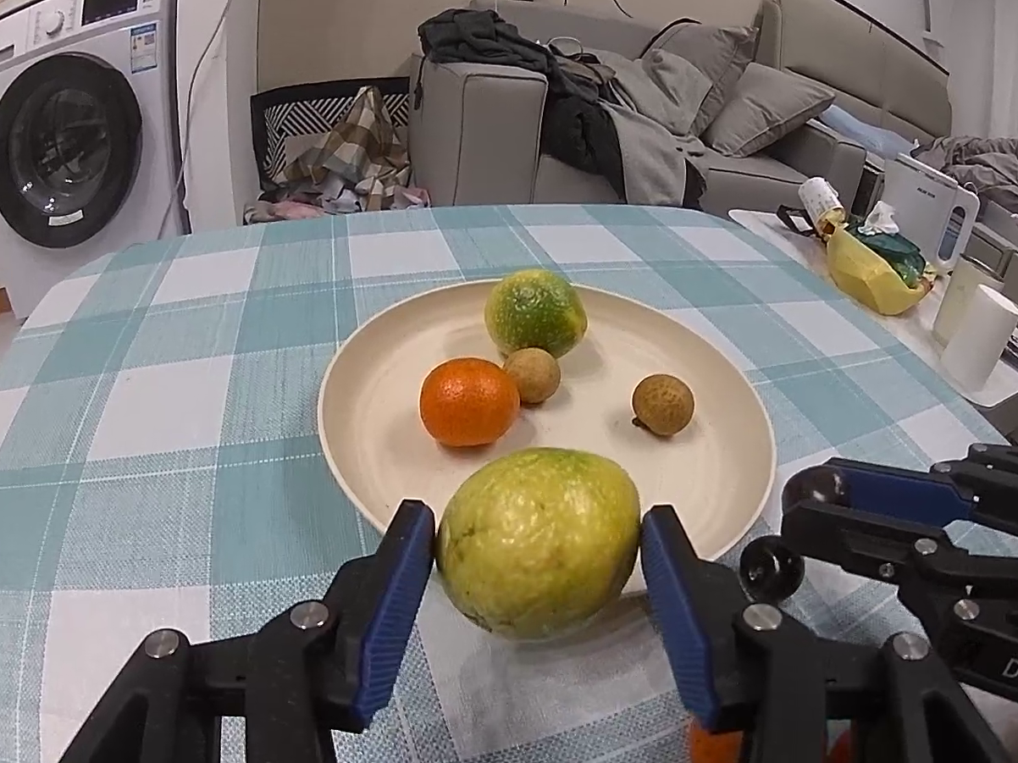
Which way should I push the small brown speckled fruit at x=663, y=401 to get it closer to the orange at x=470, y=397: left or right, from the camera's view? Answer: left
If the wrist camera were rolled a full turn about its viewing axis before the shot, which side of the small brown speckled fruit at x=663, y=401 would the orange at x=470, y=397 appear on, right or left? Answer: left
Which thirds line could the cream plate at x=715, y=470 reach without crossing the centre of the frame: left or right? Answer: right
